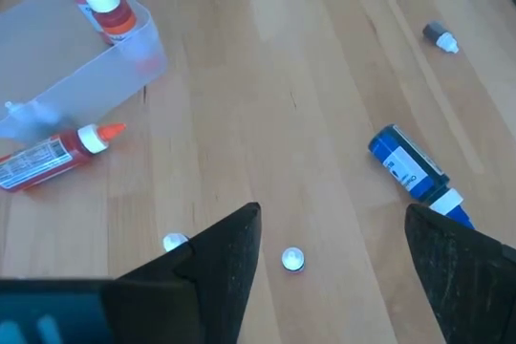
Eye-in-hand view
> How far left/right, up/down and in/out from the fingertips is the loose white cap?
Left: 0.7in / down: 3.8in / forward: 4.5in
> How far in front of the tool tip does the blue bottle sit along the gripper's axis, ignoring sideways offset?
6.6in
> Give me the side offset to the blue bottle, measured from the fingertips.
Right: 3.4in
